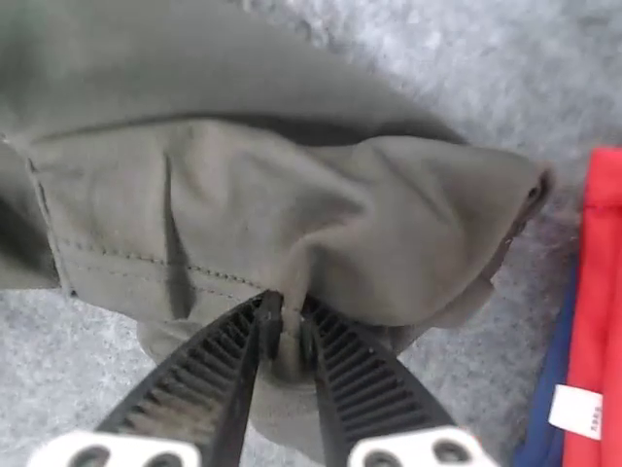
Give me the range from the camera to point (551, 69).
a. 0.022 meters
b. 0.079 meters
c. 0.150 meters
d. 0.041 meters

c. 0.150 meters

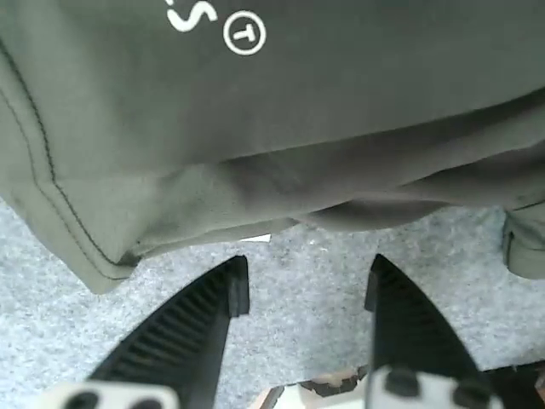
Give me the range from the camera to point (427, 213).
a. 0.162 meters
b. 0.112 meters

a. 0.162 meters

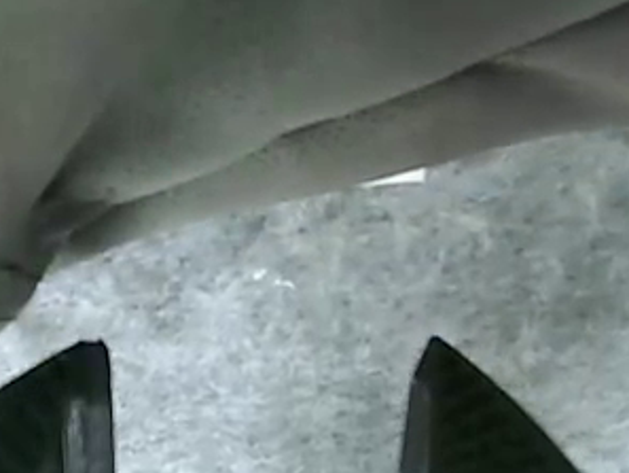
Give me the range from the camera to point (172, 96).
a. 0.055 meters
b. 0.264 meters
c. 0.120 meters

c. 0.120 meters

